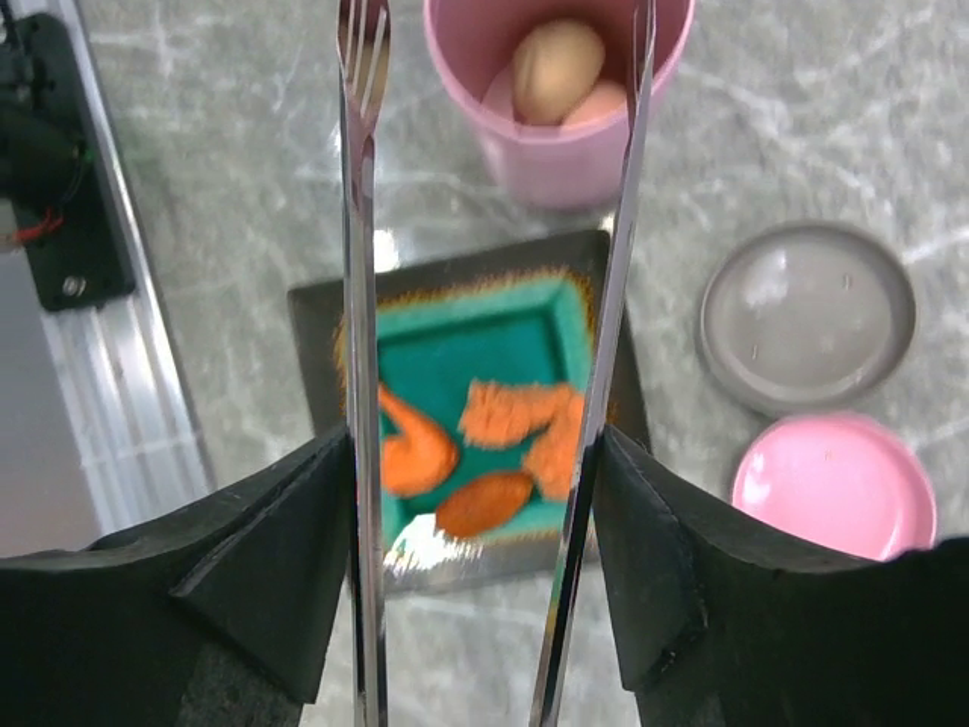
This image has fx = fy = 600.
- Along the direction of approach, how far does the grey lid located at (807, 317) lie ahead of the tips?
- 16.7 centimeters ahead.
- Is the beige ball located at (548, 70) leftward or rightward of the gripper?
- The beige ball located at (548, 70)? right.
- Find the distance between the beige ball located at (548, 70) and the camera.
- About 30.8 centimeters.
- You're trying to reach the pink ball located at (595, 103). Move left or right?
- right
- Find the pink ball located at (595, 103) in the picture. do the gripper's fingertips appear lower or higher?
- In the picture, the gripper's fingertips appear lower than the pink ball located at (595, 103).
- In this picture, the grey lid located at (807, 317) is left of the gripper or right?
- My answer: right.
